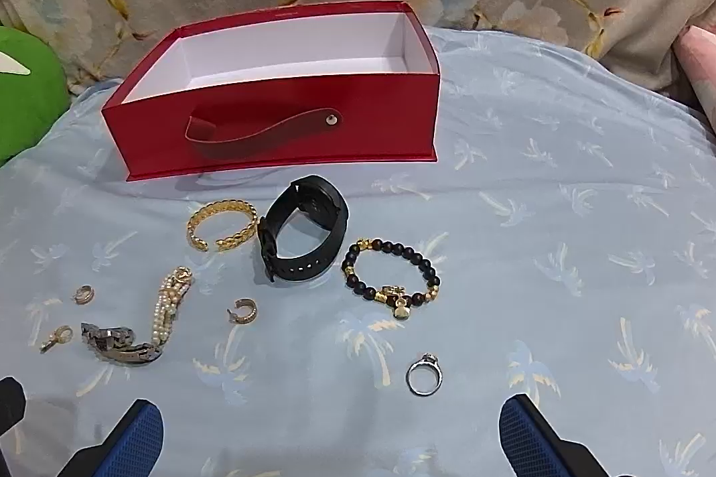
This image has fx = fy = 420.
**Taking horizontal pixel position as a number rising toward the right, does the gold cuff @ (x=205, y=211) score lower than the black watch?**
yes

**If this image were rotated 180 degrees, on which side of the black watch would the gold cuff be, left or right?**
right

